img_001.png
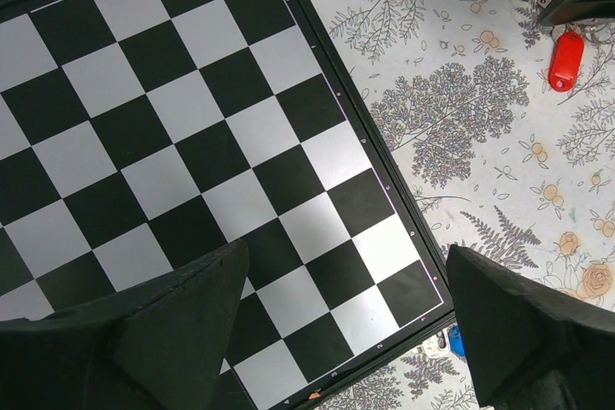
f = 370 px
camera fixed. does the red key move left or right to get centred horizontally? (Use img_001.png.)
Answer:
Left.
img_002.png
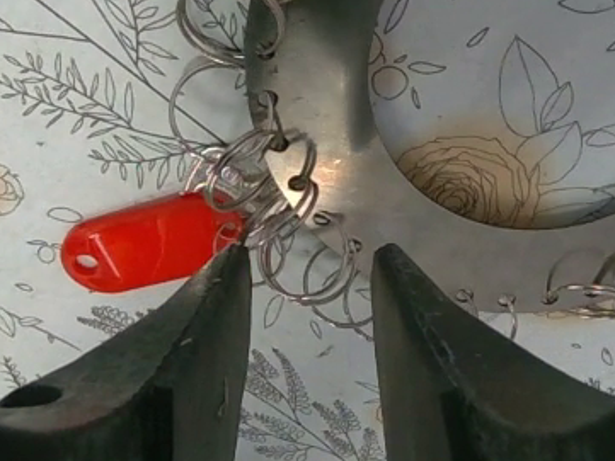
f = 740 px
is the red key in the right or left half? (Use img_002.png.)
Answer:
Left.
